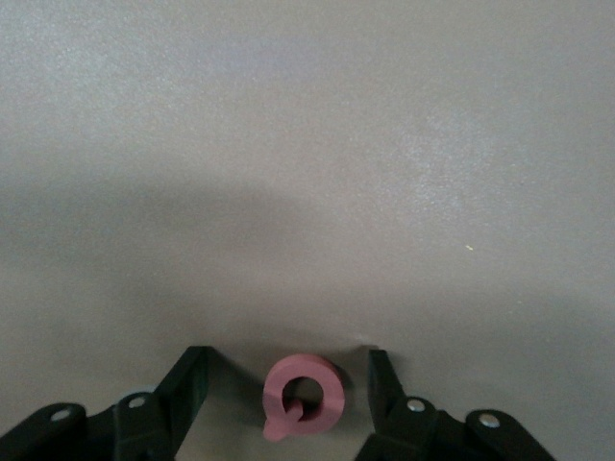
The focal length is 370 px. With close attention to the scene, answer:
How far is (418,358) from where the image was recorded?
0.152 meters

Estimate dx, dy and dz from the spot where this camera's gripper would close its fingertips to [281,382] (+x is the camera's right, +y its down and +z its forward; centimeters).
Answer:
(-0.1, -0.5, -2.0)

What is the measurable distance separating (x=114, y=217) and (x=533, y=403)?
187 mm

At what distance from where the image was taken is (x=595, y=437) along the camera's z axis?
15.8 centimetres

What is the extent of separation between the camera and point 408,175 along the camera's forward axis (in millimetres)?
143

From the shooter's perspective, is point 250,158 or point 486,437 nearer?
point 486,437

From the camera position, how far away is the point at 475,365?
15.3 centimetres

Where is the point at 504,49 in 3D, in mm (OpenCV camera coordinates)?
(73, -70, 139)

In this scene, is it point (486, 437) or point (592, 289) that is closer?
point (486, 437)

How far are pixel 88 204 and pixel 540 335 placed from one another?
18.8 cm

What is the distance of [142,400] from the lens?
0.111 metres

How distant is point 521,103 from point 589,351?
4.16 inches

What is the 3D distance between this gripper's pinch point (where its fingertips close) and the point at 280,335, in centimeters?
2.6

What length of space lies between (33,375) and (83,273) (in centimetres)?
4.7

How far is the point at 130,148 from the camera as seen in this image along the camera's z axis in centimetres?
13.9

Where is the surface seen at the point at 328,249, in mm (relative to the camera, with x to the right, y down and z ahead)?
(7, 6, 146)

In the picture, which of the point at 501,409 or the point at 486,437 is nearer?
the point at 486,437

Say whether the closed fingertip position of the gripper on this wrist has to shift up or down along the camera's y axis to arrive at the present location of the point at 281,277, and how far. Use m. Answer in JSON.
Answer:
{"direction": "up", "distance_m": 0.046}

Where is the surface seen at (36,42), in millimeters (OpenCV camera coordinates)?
(-100, -70, 135)

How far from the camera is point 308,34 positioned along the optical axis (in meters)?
0.136

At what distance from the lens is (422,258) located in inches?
5.80

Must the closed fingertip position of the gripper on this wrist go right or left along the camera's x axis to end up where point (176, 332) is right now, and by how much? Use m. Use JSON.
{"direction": "left", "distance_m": 0.043}

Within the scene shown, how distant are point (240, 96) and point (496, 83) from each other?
9.7cm

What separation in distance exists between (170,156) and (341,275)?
8.0 cm

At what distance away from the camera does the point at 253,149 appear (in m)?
0.141
